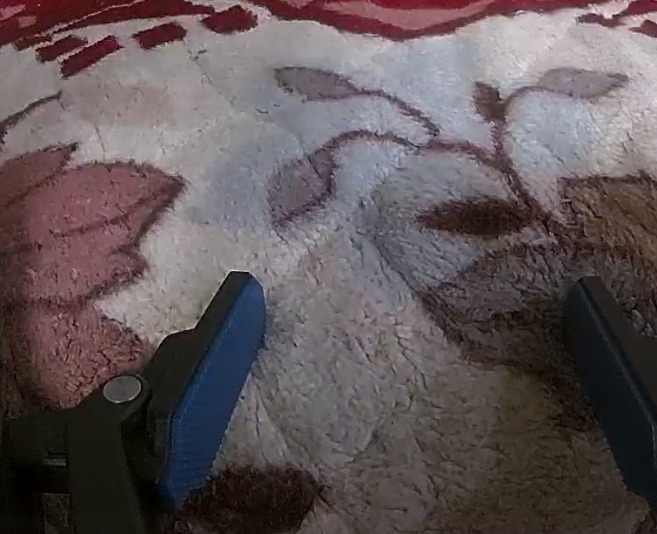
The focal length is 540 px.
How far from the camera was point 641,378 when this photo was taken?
3.09 inches

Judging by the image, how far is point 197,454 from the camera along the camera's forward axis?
0.287 ft

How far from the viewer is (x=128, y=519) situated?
62 mm

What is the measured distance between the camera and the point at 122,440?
0.250ft

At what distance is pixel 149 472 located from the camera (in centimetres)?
7.4

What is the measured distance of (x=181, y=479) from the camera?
3.12 inches

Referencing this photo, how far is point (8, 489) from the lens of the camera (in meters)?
0.071

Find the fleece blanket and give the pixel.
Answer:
[420, 129]

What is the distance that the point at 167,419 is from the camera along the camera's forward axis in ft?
0.267
